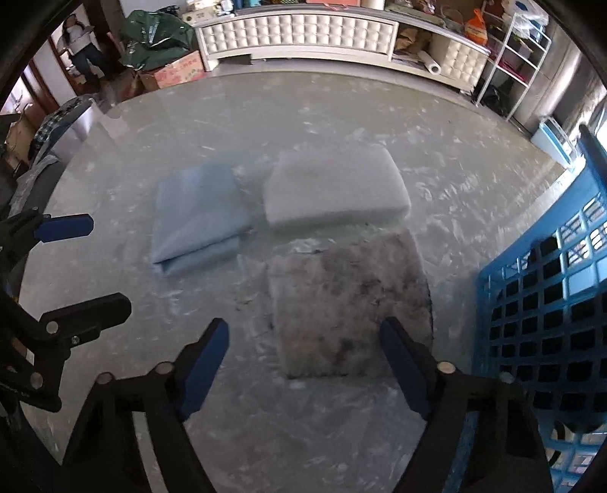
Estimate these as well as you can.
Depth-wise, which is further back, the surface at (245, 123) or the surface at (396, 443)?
the surface at (245, 123)
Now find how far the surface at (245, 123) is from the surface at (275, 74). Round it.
around 12 cm
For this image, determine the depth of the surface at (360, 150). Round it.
around 16 cm
